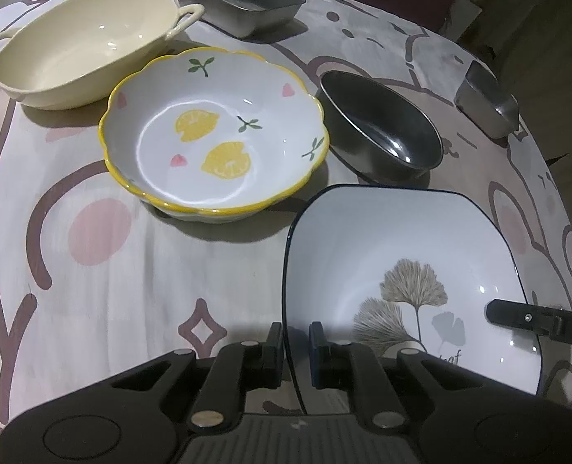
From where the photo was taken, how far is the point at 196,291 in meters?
0.19

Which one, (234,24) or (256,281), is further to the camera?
(234,24)

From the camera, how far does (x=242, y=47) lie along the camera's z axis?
0.29 m

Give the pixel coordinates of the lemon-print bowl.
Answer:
(212,135)

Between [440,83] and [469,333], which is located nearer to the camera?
[469,333]

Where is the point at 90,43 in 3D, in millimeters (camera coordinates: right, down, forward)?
(-220, -218, 244)

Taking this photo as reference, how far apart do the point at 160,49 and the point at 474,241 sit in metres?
0.29

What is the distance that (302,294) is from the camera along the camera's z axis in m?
0.16

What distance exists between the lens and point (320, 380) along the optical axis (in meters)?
0.10

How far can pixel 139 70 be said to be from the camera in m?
0.21

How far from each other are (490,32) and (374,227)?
3307 millimetres

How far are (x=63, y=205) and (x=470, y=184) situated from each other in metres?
0.39

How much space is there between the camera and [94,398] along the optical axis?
0.06 meters

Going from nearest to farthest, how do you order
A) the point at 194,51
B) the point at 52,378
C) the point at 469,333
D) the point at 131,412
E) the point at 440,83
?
the point at 131,412
the point at 52,378
the point at 469,333
the point at 194,51
the point at 440,83

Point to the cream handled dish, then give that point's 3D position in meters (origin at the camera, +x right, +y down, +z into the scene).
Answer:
[80, 53], at (-0.227, -0.204, 0.239)

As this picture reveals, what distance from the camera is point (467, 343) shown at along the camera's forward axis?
18.5cm

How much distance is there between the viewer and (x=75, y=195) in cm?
18.6

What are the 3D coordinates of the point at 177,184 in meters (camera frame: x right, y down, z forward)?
(-0.076, -0.034, 0.204)

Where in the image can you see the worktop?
(133, 270)

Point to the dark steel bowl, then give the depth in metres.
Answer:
[381, 127], 0.277 metres

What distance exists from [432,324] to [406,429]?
6.19 inches

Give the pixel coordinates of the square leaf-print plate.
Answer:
(405,255)
